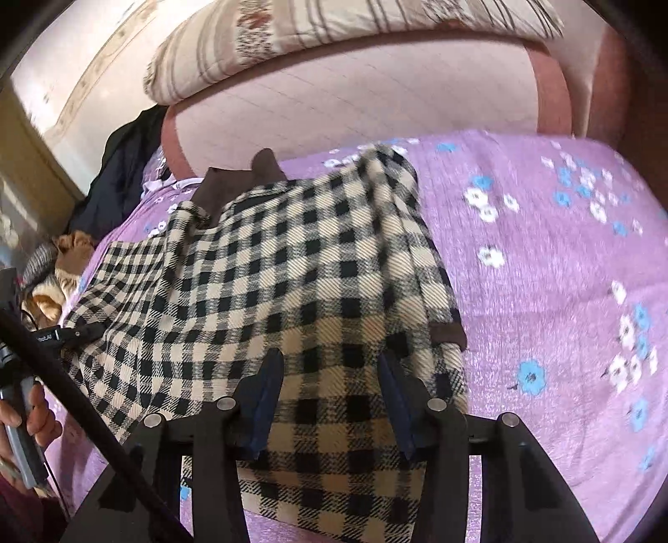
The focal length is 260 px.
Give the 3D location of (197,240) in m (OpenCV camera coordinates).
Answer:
(-0.136, -0.048, 0.235)

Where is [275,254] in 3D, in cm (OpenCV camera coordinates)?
(-4.2, -2.6, 19.4)

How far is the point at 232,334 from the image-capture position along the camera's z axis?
16.9cm

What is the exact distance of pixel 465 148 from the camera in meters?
0.25

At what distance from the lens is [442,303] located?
132 mm

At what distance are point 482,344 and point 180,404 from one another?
206 mm

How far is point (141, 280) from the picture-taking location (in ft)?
0.81

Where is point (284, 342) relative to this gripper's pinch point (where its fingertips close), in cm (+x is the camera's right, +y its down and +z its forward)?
(-2.7, -0.4, 1.7)

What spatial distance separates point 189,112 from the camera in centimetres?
33.6

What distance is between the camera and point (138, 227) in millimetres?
401

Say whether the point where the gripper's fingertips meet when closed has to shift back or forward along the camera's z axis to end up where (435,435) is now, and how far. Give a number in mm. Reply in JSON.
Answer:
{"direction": "back", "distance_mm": 69}

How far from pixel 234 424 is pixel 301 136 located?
15.48 inches

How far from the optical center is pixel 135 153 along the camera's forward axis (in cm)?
47.1

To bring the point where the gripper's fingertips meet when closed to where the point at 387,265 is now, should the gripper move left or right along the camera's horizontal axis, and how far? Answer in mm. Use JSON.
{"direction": "right", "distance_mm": 33}

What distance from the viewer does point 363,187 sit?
187 mm

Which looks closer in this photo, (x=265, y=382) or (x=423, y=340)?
(x=265, y=382)

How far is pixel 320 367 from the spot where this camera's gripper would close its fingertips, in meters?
0.008

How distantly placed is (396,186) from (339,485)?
7.58 inches

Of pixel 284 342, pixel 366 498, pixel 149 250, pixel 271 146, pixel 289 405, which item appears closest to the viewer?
pixel 366 498

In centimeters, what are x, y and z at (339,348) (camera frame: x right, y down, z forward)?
(0.5, 3.2, 13.4)

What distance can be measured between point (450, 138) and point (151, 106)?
833 mm

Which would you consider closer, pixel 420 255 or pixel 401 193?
pixel 420 255

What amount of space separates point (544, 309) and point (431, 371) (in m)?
0.10

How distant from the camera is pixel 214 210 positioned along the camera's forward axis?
0.936ft

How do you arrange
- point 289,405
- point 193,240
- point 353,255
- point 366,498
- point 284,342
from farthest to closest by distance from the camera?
point 193,240 > point 353,255 > point 284,342 > point 289,405 > point 366,498

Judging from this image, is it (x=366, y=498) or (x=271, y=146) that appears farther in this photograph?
(x=271, y=146)

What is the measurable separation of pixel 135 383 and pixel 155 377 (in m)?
0.03
